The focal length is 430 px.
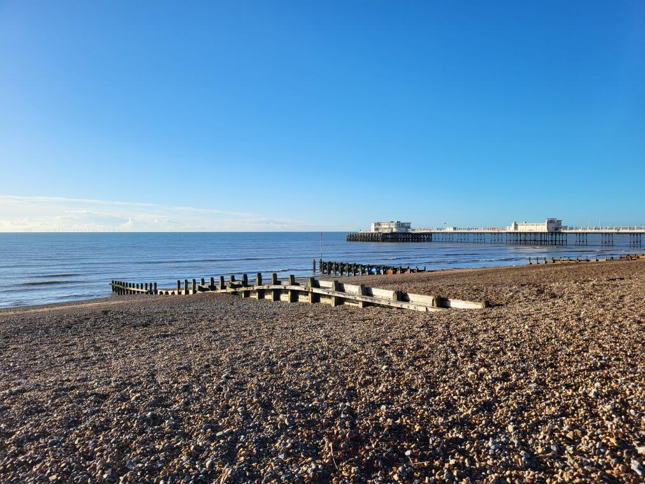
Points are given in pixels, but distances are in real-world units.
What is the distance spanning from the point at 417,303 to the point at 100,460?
9.24m

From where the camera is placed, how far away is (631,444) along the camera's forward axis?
3986 mm

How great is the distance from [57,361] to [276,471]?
23.6 ft

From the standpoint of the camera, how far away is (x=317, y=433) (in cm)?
469

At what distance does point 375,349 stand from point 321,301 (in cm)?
890

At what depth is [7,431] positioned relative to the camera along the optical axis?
17.0ft

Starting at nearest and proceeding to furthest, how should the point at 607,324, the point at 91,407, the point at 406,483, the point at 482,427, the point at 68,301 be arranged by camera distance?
the point at 406,483 → the point at 482,427 → the point at 91,407 → the point at 607,324 → the point at 68,301

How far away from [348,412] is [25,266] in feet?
200

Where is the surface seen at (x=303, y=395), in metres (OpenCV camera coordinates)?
(-0.26, 2.08, 5.75)

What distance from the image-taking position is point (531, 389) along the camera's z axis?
5337mm

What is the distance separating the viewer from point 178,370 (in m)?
7.31

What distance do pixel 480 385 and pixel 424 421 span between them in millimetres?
1239

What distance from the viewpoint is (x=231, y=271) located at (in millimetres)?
47185

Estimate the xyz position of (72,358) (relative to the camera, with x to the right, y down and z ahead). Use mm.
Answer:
(-5382, 2515, 9161)

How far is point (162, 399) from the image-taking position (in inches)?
234

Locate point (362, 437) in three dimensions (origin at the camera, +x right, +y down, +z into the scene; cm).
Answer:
(43, 210, 458)

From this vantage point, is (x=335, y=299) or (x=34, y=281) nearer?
(x=335, y=299)

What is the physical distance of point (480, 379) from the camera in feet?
19.1

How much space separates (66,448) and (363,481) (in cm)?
331

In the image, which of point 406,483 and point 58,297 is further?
point 58,297

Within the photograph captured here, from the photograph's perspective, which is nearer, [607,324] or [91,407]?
[91,407]

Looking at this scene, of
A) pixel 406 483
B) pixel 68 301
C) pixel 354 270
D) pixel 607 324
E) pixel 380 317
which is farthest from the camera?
pixel 354 270

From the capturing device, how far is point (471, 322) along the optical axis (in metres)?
9.00
